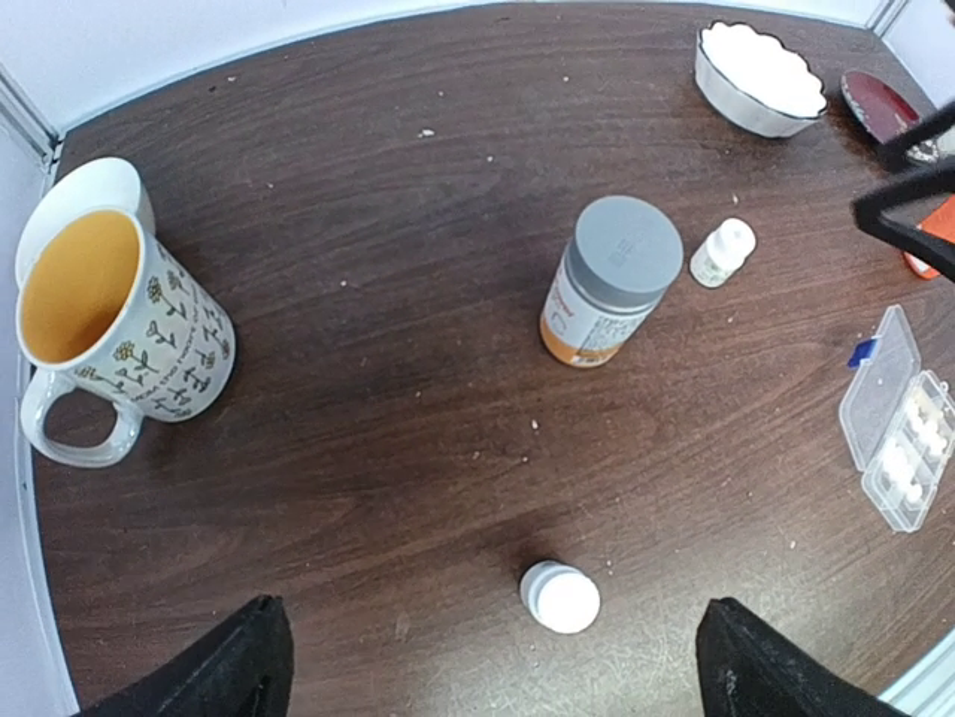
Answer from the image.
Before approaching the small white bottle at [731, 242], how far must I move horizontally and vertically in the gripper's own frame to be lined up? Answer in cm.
Shift 14.9 cm right and 4.4 cm up.
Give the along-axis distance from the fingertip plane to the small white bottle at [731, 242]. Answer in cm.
23.4 cm more.
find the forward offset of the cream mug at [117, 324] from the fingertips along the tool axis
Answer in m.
0.105 m or so.
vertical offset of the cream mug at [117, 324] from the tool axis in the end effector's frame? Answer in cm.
It's 3.3 cm up in the gripper's frame.
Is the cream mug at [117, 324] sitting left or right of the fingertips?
Should be left.
